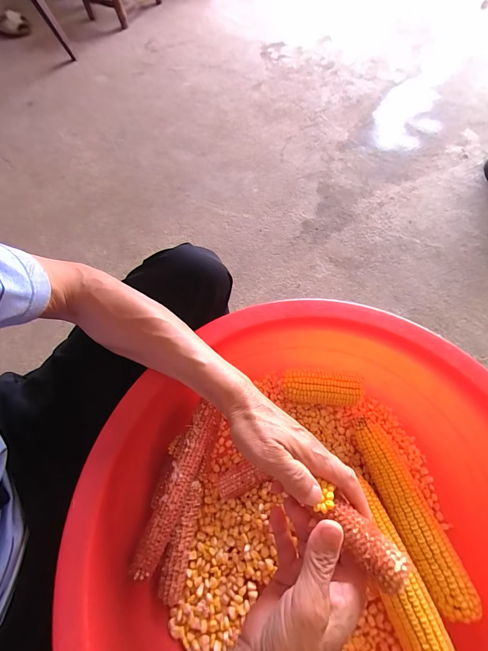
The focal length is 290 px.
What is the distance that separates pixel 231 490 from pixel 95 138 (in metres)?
1.35

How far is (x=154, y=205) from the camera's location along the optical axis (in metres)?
1.05

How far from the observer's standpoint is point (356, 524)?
25.0 cm

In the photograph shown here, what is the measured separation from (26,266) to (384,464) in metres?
0.47

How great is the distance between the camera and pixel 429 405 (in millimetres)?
425

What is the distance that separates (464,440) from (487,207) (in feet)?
3.53

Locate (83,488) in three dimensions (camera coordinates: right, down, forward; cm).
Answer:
(-16.6, 16.8, 30.2)

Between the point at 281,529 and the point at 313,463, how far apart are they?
105 mm

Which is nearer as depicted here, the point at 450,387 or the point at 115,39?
the point at 450,387

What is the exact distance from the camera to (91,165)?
108.7 centimetres

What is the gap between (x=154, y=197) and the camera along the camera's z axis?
1.06 metres

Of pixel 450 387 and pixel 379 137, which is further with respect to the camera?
pixel 379 137

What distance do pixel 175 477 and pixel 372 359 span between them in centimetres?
32.2

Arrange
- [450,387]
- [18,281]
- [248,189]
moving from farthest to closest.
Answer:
[248,189]
[450,387]
[18,281]

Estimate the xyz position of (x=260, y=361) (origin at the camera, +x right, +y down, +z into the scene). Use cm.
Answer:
(2.6, 5.7, 45.7)

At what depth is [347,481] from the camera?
0.26m

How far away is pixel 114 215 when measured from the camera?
101.4 centimetres

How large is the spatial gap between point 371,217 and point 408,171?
30.3 centimetres

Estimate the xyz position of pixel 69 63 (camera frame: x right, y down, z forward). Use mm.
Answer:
(-741, -1113, 1240)

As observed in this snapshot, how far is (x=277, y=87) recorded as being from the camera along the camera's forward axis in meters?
1.38

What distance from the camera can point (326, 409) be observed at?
0.47m

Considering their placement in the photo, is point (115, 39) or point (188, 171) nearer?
point (188, 171)

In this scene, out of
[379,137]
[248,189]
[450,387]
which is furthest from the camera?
[379,137]
